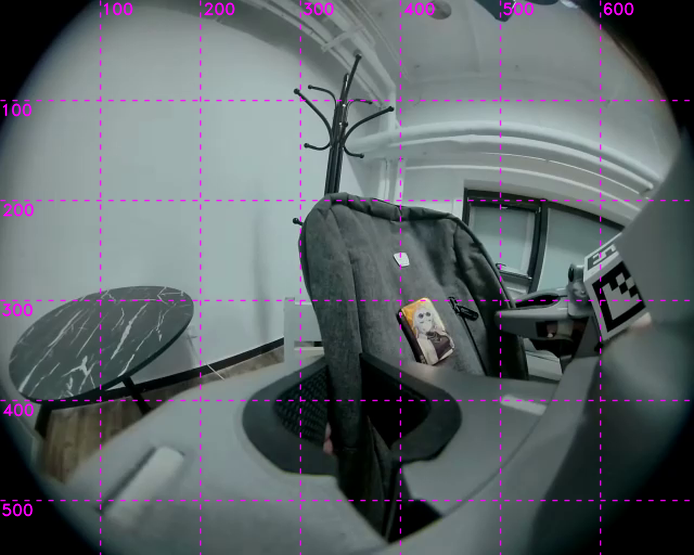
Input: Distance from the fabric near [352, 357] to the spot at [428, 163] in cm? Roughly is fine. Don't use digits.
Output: Two hundred fifteen centimetres.
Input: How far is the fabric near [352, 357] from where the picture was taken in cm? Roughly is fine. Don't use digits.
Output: Nine centimetres.
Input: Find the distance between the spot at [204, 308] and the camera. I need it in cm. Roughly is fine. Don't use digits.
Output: Eighty-six centimetres.
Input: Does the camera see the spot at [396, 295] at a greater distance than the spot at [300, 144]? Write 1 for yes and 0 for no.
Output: 0
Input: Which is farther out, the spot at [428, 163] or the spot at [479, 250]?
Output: The spot at [428, 163].
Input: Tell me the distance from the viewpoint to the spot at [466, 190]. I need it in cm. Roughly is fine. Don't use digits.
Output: One hundred fifty-four centimetres.
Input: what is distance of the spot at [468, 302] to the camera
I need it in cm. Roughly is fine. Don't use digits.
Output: Nineteen centimetres.
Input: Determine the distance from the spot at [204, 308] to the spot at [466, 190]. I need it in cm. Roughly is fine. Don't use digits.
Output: Two hundred seventy-one centimetres.
